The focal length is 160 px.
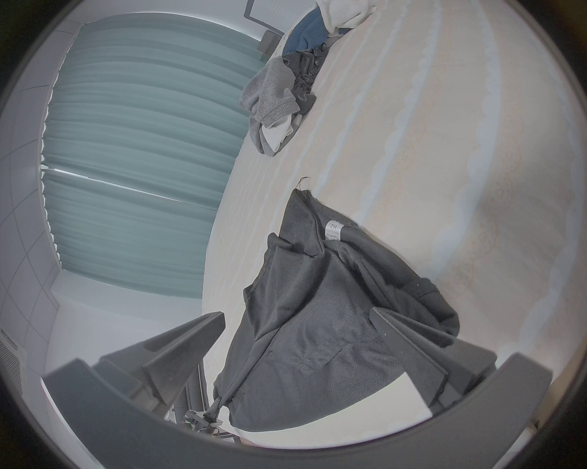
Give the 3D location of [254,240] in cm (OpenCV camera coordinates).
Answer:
(-8.6, 1.3, 34.3)

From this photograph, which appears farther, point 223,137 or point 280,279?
point 223,137

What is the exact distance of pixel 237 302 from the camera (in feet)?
1.189

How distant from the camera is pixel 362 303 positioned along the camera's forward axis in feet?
0.338

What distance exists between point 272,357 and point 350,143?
0.282m

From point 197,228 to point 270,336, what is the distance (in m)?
1.806

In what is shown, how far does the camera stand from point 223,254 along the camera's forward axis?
0.610 meters

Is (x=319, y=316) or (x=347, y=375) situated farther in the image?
(x=319, y=316)

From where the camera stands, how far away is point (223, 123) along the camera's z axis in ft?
3.812

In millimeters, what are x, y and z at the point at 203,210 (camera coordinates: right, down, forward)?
(-960, -262, 1552)

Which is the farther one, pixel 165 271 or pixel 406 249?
pixel 165 271

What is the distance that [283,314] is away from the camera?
0.551ft

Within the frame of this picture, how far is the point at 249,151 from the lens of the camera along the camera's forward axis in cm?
69.9

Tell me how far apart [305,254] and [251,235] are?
227mm

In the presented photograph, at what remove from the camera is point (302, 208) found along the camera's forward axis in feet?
0.626

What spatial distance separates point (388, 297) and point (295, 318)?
10.4 cm

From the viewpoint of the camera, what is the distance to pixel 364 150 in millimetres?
143

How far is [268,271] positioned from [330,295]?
12.3cm

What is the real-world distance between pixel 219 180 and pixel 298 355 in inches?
64.76

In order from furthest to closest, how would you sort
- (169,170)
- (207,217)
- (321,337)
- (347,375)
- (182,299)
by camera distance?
(182,299), (207,217), (169,170), (321,337), (347,375)

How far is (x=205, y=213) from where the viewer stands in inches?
62.12

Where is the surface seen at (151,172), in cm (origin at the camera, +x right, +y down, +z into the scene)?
(-134.1, -58.5, 113.0)

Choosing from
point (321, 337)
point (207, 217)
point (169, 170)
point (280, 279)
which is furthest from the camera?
point (207, 217)
